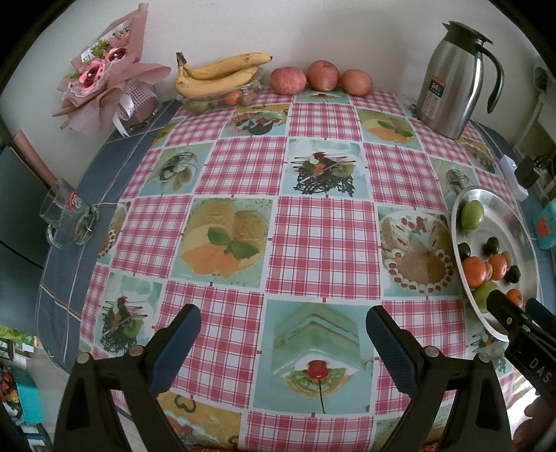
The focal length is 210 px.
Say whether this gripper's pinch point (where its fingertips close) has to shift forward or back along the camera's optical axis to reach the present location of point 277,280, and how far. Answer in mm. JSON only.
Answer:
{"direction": "forward", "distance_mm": 94}

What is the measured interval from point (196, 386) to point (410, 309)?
0.24 m

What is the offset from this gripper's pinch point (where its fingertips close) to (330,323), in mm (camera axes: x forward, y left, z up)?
(70, -49, -44)

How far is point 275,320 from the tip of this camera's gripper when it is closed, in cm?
8.6

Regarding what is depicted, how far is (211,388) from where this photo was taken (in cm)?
17.4

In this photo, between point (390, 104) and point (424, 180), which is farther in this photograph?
point (390, 104)

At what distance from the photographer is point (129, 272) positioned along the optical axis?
0.24m

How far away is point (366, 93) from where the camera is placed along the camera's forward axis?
1.205ft

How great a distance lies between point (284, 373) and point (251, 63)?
0.54 m

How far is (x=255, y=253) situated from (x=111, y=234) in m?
0.26

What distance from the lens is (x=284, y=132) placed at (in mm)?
326

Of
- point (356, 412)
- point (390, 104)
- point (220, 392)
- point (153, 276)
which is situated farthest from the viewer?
point (390, 104)

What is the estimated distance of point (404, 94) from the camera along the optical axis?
386 mm

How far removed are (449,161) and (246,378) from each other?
45.9cm

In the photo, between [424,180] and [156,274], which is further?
[424,180]

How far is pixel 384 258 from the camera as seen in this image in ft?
0.73

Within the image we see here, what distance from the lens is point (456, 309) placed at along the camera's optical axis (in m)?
0.19

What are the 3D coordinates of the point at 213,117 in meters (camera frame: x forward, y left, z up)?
(0.370, 0.141, 0.264)

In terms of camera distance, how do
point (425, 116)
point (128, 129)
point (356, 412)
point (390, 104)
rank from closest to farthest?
1. point (356, 412)
2. point (425, 116)
3. point (390, 104)
4. point (128, 129)

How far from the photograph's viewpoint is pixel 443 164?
27.9cm

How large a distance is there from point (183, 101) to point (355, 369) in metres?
0.55

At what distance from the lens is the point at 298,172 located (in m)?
0.28

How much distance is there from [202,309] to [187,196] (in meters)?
0.17

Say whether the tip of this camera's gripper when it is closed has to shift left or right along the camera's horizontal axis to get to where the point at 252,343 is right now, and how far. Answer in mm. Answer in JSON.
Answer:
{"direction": "left", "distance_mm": 29}

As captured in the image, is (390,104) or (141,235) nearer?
(141,235)

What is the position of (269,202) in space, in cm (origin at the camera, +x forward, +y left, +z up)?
(26.8, 1.5, 5.4)

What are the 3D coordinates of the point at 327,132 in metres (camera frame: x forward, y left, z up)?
(0.318, -0.077, 0.188)
